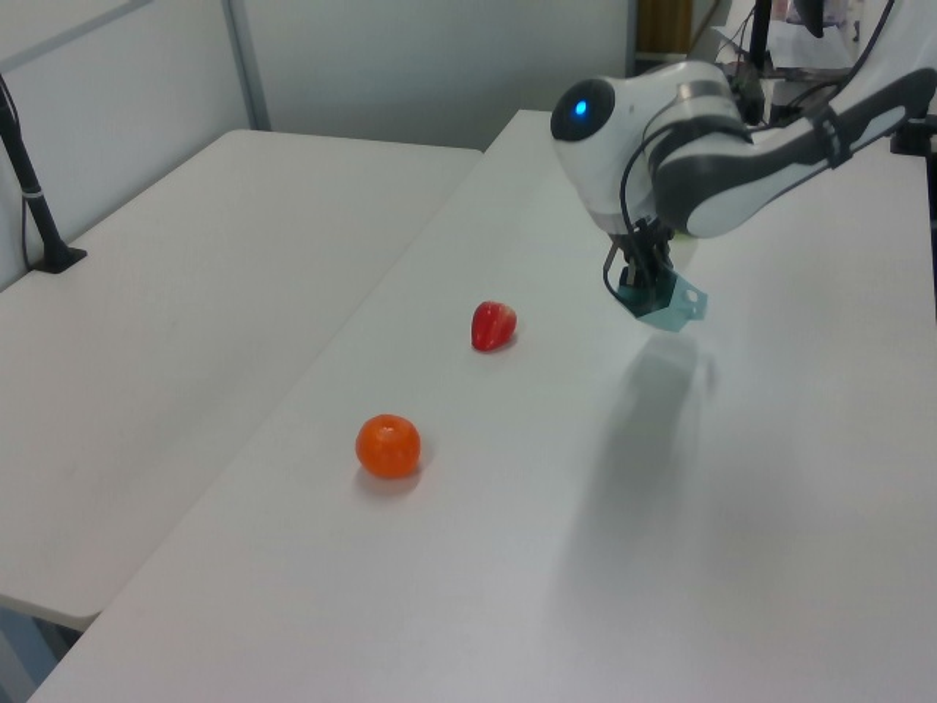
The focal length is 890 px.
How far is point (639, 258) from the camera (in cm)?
104.6
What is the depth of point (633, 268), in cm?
105.9
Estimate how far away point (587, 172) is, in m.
0.878
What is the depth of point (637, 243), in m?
1.016
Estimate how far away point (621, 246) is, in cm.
103.4
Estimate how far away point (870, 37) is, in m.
0.779
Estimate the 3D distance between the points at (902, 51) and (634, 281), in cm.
38.6
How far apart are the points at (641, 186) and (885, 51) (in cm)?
25.4
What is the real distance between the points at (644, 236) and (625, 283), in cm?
8.0
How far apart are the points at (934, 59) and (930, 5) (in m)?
0.044
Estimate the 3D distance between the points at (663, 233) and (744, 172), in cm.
22.3
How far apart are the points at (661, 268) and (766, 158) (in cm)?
31.9
